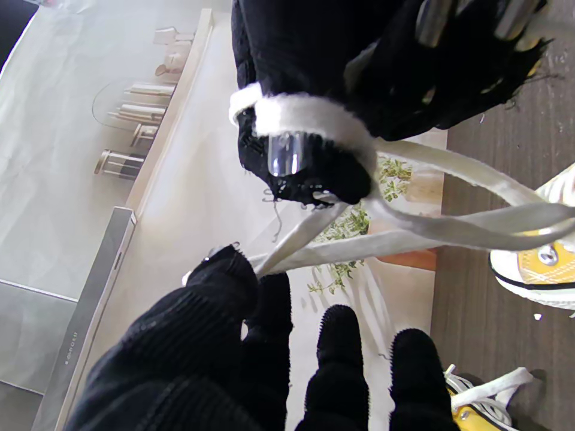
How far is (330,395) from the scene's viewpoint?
0.100 meters

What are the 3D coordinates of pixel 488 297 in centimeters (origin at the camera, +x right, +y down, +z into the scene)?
(18.3, 7.6, 32.2)

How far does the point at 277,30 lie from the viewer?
83mm

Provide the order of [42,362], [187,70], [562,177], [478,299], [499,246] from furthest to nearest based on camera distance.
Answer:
[187,70] > [42,362] > [478,299] > [562,177] > [499,246]

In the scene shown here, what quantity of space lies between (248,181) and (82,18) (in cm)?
62.3

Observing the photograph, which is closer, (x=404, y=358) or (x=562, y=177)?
(x=404, y=358)

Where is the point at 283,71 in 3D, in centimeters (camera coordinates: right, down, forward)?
(-0.1, -3.6, 8.4)

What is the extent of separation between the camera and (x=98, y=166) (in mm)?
631

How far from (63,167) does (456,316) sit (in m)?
0.732

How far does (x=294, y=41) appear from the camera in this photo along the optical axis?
82mm

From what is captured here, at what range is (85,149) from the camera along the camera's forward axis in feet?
2.119

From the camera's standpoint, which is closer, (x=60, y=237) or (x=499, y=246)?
(x=499, y=246)

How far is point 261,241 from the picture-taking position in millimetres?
567

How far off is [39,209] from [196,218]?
338mm

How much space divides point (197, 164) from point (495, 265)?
0.517m

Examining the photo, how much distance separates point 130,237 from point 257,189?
251 millimetres

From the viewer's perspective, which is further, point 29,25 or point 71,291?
point 29,25

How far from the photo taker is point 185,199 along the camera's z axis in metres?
0.599

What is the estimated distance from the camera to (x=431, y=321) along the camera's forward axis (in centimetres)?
49.2

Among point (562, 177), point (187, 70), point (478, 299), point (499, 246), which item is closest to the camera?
point (499, 246)

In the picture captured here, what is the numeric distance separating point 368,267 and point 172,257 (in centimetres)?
33.4

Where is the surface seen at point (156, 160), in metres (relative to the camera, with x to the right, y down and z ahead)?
(-0.261, -0.108, 0.627)

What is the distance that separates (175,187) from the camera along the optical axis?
0.607 metres
